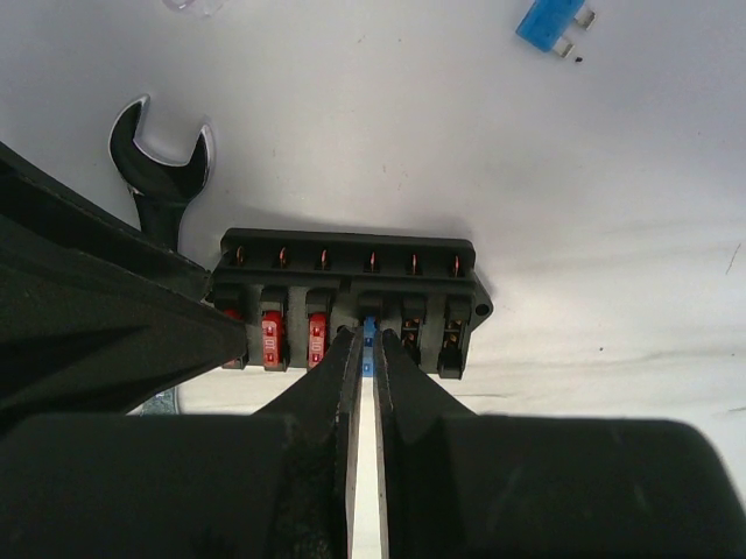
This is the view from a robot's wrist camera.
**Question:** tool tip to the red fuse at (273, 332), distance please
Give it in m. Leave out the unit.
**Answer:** 0.030

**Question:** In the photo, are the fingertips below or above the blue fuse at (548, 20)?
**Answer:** below

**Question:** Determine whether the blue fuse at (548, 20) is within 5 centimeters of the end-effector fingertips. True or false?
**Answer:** false

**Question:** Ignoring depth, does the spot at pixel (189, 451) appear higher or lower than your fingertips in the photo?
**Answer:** lower

